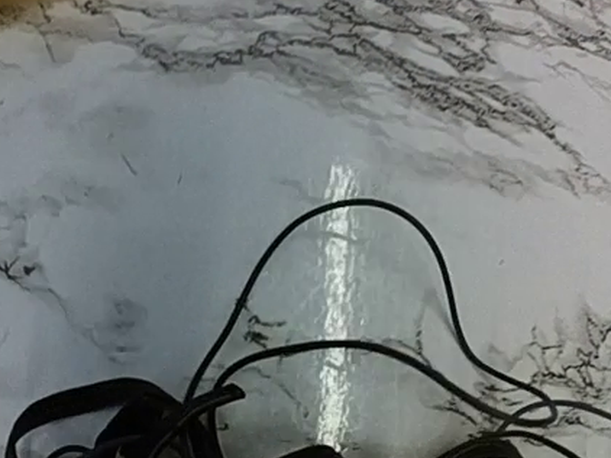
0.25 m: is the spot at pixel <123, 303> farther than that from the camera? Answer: No.
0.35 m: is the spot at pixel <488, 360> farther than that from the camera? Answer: No.
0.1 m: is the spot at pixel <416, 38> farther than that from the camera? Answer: Yes.
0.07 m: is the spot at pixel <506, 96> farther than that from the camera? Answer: Yes.
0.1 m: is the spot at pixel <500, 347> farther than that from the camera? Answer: Yes.
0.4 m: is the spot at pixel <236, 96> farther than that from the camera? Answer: No.
